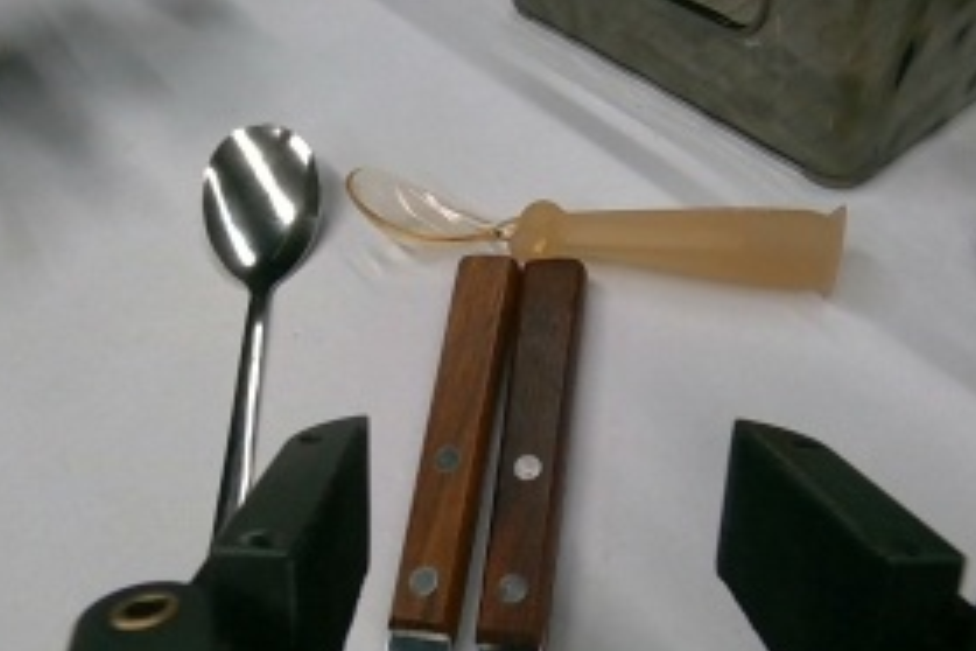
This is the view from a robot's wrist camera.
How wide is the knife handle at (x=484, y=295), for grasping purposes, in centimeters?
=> 1.5 centimeters
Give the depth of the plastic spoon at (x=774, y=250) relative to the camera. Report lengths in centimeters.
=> 17.7 centimeters
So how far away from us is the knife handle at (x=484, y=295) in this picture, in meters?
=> 0.187 meters
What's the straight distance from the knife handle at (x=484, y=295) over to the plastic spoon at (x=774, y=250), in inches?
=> 2.7 inches
